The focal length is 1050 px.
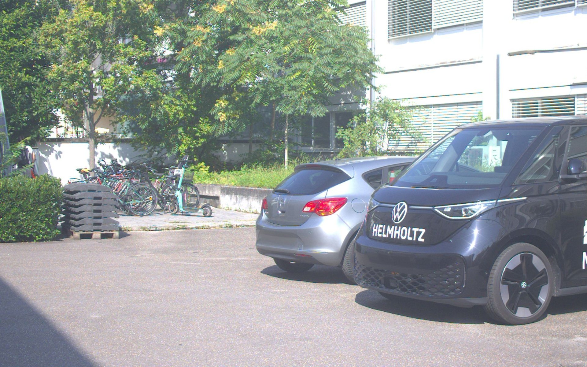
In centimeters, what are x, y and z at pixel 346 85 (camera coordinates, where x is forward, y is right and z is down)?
(3092, 162, -275)

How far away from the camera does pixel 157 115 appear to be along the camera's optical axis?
92.4ft

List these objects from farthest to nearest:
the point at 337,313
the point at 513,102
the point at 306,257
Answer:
the point at 513,102 → the point at 306,257 → the point at 337,313

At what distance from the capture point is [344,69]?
25752mm

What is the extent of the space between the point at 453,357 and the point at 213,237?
11384mm

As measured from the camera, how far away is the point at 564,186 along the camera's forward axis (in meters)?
9.53

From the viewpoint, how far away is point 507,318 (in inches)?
360

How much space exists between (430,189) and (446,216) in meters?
0.59

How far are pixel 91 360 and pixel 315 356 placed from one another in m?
1.70

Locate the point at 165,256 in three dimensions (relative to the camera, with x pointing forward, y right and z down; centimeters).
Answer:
(1607, -194, 117)

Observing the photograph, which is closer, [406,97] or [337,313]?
[337,313]

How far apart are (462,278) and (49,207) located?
10.3 m

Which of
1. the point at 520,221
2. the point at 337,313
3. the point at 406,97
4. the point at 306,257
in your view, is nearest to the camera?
the point at 520,221

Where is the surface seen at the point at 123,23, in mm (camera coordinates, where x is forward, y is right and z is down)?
(26846, -4301, -3974)

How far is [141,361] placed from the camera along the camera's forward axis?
7698 mm

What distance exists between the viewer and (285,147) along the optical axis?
28901 mm

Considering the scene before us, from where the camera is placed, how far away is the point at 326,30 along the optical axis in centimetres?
2756

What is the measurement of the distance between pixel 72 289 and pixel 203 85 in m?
16.1

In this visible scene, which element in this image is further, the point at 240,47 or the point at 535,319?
the point at 240,47

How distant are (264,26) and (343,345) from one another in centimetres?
1912

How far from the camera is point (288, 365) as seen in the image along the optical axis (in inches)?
300

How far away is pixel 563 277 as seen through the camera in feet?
31.5

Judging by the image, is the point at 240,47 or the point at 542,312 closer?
the point at 542,312
